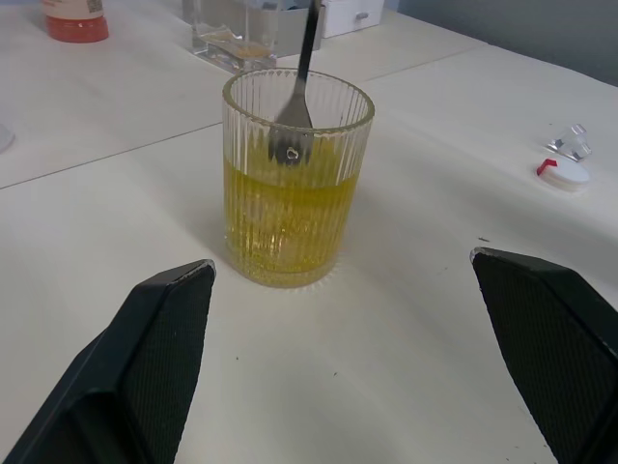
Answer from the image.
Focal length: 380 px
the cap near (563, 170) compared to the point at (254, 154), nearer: The point at (254, 154).
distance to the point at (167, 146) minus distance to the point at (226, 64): -11.3 cm.
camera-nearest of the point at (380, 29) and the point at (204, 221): The point at (204, 221).
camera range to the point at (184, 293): 8.0 cm.
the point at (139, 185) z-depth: 26.2 cm.
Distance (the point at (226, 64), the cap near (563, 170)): 35.1 cm.
